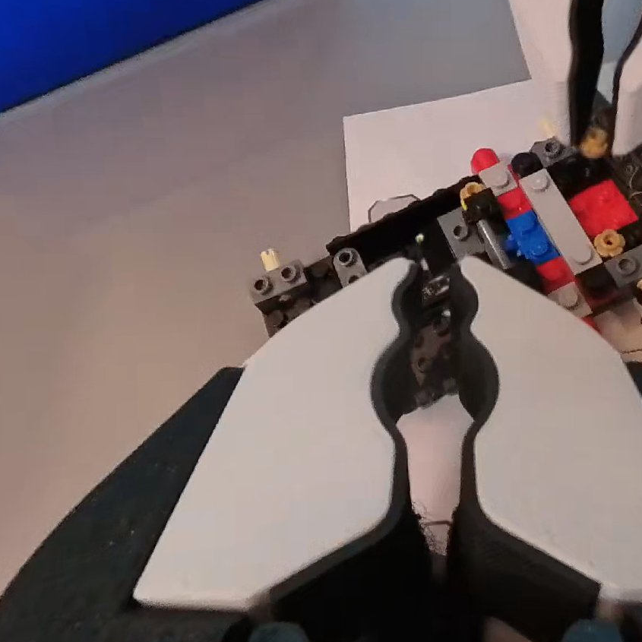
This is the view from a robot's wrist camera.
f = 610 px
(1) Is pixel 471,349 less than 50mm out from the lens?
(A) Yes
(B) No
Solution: (B) No
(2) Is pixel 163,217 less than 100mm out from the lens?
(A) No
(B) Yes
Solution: (A) No
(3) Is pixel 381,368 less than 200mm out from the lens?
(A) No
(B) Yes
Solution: (B) Yes
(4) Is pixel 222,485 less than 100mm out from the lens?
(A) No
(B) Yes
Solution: (B) Yes
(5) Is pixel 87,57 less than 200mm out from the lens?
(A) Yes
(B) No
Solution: (B) No
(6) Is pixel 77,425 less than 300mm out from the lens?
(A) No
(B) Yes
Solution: (B) Yes
